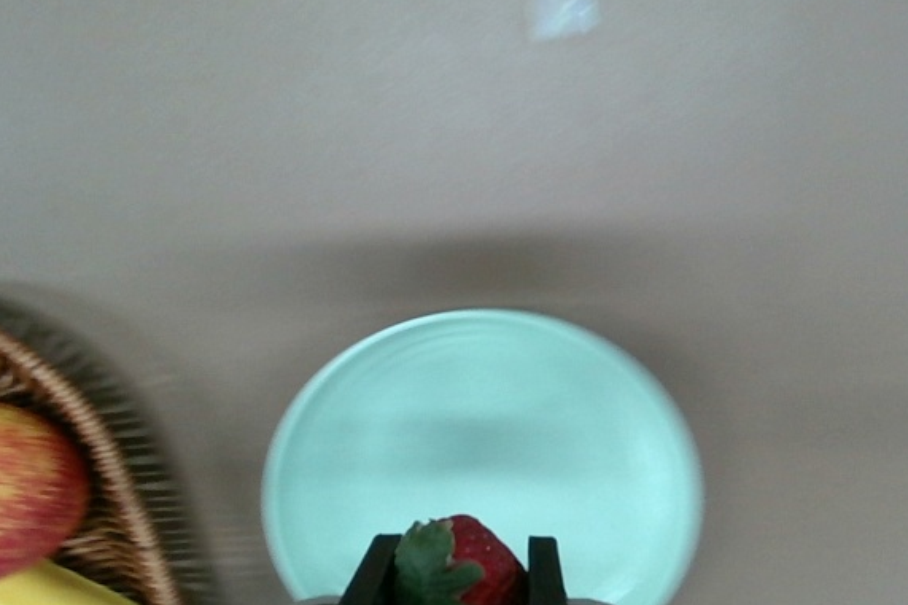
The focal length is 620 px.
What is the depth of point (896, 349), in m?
0.29
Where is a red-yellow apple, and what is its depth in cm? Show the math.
Location: (27, 492)
Edges: (38, 416), (38, 561)
Size in the image = 561 − 416 = 145 px
Actual size ≈ 6.1 cm
Distance = focal length × actual size / size in the image = 620 × 6.1 / 145 = 26.1 cm
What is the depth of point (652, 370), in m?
0.29
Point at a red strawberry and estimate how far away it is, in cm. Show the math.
Location: (460, 588)
Edges: (393, 589), (527, 589)
Size in the image = 527 − 393 = 134 px
Actual size ≈ 3.0 cm
Distance = focal length × actual size / size in the image = 620 × 3.0 / 134 = 13.9 cm
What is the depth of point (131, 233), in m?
0.27
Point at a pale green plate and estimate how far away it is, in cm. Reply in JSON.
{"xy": [496, 411], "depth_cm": 29.2}
